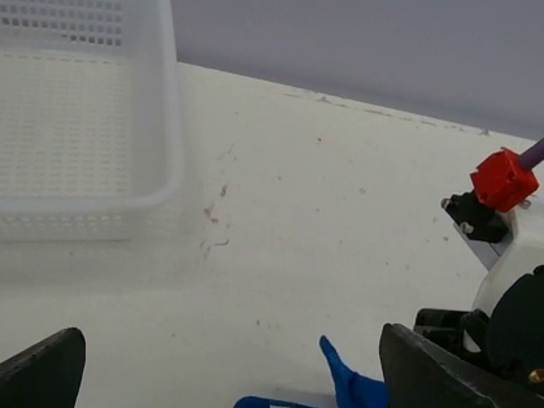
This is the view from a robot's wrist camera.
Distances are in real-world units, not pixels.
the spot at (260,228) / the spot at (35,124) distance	26.5 cm
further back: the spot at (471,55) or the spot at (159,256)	the spot at (471,55)
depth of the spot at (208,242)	50.0 cm
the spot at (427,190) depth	61.2 cm
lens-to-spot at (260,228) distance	52.5 cm
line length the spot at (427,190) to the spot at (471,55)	18.3 cm
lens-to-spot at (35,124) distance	54.3 cm
